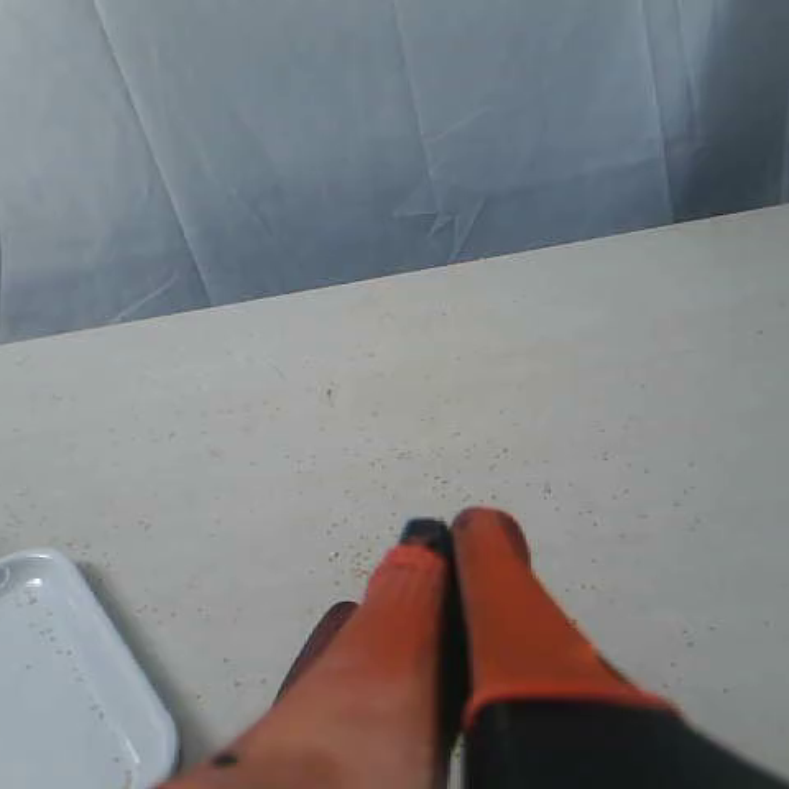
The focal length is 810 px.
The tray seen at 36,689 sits 32.2cm from the gripper's fingertips.
